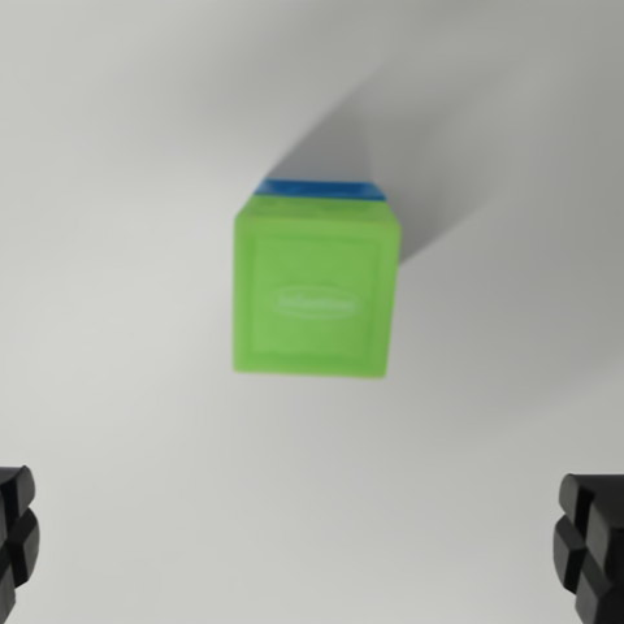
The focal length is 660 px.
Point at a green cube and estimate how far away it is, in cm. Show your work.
Pixel: (316, 246)
Edges: (234, 274), (394, 281)
Size in the image = √((394 − 234)² + (281 − 274)²) = 160 px
True size ≈ 5.3 cm
Distance from the camera = focal length × true size ÷ size in the image = 660 × 5.3 ÷ 160 = 21.9 cm
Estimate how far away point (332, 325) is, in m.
0.222
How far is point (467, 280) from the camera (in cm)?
32.6
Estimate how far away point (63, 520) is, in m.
0.371
